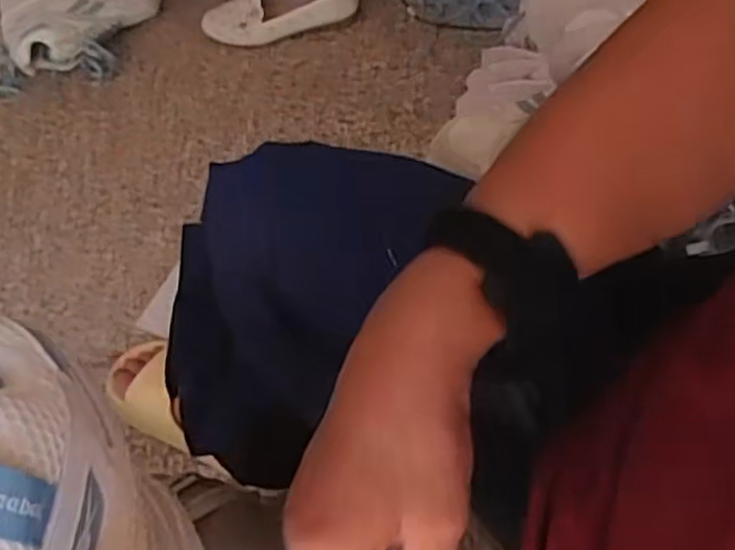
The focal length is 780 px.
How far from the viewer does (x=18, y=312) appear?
3.201 ft

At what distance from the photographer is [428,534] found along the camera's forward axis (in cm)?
29.1

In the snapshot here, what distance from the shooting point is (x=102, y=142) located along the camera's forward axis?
1.093 meters

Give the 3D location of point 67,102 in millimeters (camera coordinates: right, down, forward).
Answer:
(-451, -261, 1141)

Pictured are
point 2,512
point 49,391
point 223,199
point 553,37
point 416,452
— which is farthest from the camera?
point 553,37

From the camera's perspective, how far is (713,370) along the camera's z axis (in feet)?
0.916

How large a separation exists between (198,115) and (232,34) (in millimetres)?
139

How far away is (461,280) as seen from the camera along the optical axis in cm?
29.8

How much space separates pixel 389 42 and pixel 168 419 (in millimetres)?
618

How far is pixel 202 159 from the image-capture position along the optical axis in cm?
107.1

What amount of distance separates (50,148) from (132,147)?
129mm

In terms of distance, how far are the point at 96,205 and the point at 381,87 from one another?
429 millimetres

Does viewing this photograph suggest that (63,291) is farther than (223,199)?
Yes

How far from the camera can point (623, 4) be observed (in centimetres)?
73.7

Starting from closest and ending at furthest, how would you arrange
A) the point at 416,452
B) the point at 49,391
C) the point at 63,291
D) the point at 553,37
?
the point at 49,391, the point at 416,452, the point at 553,37, the point at 63,291

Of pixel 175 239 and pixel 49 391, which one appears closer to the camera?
pixel 49 391

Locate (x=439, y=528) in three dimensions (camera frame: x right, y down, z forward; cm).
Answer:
(2.5, 9.1, 29.1)

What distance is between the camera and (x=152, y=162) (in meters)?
1.070

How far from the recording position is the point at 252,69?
44.66 inches

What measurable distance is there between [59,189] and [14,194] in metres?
0.063

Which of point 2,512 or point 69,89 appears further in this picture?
point 69,89

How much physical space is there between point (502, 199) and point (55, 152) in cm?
94.4

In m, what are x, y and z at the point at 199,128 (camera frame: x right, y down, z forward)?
(-0.242, -0.212, 1.103)
